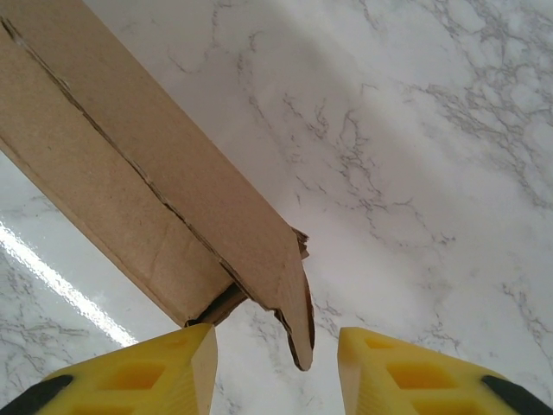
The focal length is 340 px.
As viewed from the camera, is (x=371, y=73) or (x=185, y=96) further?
(x=371, y=73)

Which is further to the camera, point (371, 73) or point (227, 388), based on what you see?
point (371, 73)

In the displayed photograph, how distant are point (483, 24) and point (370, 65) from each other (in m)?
0.119

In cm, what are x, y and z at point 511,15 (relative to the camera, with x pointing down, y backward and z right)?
(-18.1, -31.3, 21.9)

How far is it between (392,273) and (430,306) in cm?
4.6

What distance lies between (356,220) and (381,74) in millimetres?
129

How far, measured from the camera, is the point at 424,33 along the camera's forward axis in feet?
0.985

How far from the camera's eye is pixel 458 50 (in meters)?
0.305

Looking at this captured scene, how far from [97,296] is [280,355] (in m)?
0.151

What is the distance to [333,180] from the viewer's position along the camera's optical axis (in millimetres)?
286

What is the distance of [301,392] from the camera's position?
0.279 metres

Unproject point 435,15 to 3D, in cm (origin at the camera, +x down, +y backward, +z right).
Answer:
(-17.5, -30.2, 14.3)

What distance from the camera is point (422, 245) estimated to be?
29.7 cm

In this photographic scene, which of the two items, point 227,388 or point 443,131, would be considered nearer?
point 227,388

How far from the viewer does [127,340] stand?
26.0 cm

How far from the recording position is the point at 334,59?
0.288 metres

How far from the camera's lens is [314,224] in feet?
0.929
